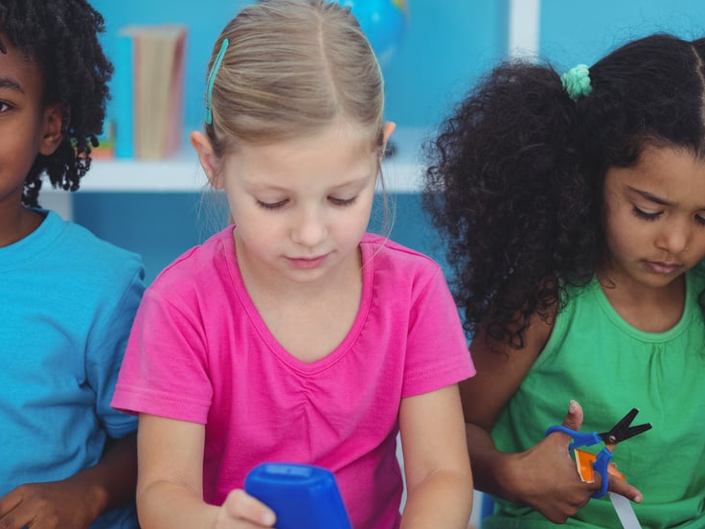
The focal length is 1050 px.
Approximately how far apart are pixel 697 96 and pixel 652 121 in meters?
0.05

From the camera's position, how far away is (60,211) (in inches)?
77.7

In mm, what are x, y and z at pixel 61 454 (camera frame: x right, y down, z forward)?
(-292, 191, 1045)

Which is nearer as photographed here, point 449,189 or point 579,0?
point 449,189

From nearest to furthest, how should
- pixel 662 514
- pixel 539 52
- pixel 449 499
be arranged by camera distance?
pixel 449 499 < pixel 662 514 < pixel 539 52

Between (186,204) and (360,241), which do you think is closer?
(360,241)

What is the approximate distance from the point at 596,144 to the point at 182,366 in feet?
1.63

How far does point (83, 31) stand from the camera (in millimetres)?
1133

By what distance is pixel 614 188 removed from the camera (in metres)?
1.11

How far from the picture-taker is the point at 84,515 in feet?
3.06

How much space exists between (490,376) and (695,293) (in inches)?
10.1

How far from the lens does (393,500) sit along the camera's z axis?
1.06m

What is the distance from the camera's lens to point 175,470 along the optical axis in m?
0.91

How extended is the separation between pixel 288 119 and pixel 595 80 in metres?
0.43

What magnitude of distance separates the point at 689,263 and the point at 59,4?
2.34 ft

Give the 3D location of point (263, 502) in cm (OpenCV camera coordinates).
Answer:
(-5, 14, 62)

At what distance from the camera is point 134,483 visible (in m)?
1.04

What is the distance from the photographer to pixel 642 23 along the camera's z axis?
83.9 inches

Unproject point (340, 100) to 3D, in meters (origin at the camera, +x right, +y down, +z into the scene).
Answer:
(-0.01, -0.14, 0.87)

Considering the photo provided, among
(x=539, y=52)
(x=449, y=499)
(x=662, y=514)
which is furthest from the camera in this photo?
(x=539, y=52)

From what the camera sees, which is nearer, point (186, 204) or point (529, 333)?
point (529, 333)

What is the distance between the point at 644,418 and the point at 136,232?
52.7 inches

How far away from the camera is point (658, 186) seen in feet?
3.52
